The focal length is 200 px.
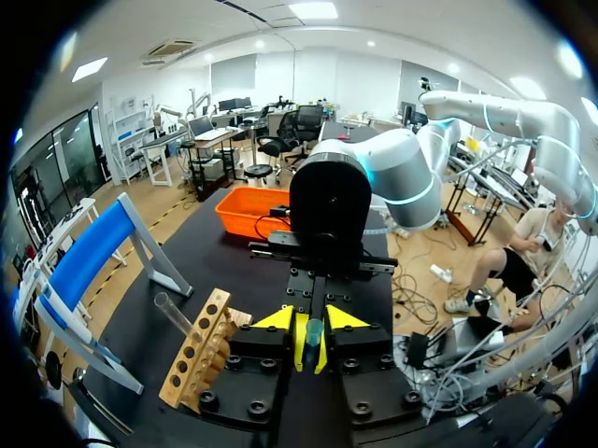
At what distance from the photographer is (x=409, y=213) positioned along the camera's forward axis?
29.1 centimetres

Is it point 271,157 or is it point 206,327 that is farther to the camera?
point 271,157

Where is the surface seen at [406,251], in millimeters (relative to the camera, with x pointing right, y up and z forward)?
(887, -161, 1647)

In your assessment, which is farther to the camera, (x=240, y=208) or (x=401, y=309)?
(x=401, y=309)

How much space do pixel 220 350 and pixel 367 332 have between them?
30.0 centimetres

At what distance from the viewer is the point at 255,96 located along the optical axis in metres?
4.422

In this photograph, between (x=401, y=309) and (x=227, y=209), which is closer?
(x=227, y=209)

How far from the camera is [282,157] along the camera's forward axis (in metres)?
3.182

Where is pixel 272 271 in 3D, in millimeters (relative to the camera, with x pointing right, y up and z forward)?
(-91, -93, 483)

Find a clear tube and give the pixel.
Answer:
[173, 313]

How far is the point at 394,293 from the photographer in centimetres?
129.8

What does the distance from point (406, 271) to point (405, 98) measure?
4.601 metres

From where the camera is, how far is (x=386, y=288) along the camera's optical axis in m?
0.455

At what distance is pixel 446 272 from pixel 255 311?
1664 millimetres

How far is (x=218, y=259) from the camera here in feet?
1.642

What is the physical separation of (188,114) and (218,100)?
334.4cm

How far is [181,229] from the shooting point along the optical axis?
58.5cm

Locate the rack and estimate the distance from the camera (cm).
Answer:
(197, 358), 22.9 cm

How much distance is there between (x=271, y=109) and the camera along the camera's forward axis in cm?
360.0
